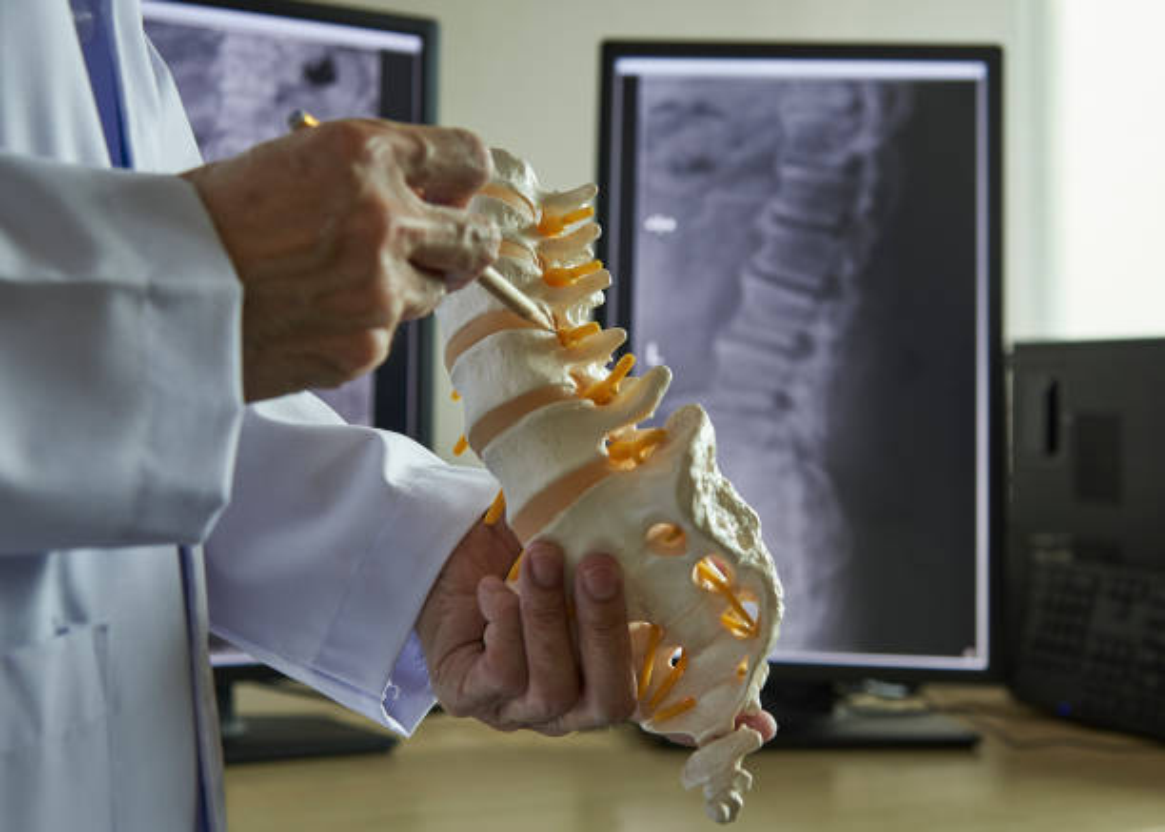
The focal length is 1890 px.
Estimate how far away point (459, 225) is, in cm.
80.3
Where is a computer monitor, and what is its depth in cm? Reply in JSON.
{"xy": [829, 322], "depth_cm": 139.8}
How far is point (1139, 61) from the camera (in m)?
1.851
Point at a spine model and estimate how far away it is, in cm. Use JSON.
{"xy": [615, 476], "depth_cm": 89.2}
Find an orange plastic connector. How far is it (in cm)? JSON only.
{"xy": [728, 594], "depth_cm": 90.5}
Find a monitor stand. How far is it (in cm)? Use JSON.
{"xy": [853, 724], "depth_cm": 139.8}
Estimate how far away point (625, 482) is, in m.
0.890
